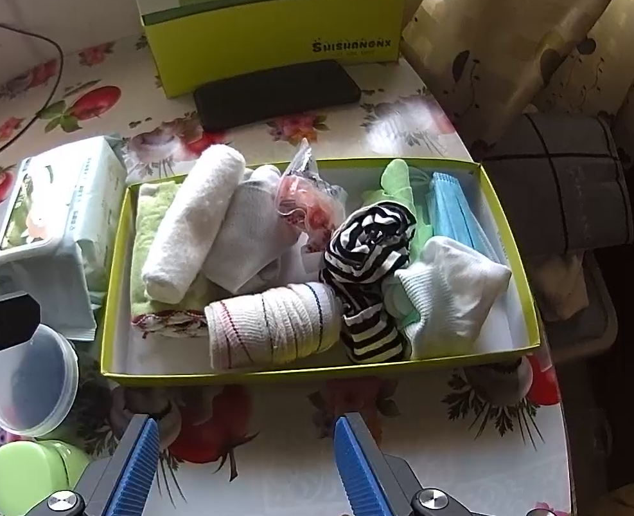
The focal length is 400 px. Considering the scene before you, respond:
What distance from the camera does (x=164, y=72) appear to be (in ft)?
1.201

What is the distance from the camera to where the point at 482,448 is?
0.739 feet

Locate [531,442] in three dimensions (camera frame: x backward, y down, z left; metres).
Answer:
(-0.226, 0.118, -0.157)

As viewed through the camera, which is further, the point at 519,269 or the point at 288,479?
the point at 519,269

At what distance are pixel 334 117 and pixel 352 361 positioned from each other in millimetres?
243

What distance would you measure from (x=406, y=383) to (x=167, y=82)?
372 mm

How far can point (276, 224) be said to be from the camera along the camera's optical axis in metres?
0.248

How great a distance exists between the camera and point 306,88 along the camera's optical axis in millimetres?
385

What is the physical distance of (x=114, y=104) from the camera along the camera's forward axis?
39.7cm

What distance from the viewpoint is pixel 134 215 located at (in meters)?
0.287

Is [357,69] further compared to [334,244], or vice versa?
[357,69]

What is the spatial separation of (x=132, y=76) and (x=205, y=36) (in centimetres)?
14.5

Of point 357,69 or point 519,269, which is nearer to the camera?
point 519,269

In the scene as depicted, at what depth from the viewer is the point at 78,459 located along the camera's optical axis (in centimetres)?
18.7

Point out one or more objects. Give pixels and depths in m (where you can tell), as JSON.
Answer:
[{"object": "clear plastic lid", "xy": [33, 385]}, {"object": "shallow green tray", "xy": [309, 370], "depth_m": 0.214}]

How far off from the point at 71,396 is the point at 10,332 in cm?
9.8

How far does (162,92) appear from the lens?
0.405 metres

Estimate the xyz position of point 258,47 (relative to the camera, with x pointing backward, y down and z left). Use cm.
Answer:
(-37.9, -22.7, 5.2)
